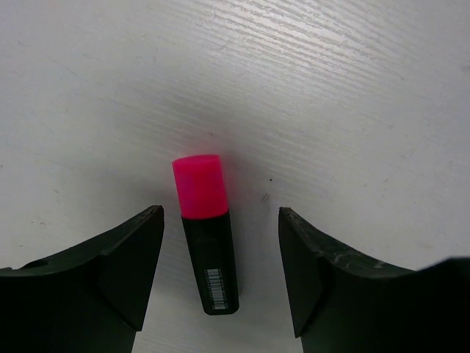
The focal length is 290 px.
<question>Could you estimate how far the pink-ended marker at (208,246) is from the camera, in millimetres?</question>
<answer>About 165 mm</answer>
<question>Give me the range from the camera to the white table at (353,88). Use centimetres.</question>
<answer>About 14.9 cm</answer>
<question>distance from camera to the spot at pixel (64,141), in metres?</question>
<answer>About 0.164 m</answer>
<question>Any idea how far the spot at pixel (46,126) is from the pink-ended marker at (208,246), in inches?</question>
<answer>About 4.5 in</answer>
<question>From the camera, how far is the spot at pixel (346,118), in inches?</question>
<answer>About 6.1 in</answer>
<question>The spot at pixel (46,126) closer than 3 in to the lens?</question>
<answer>No</answer>
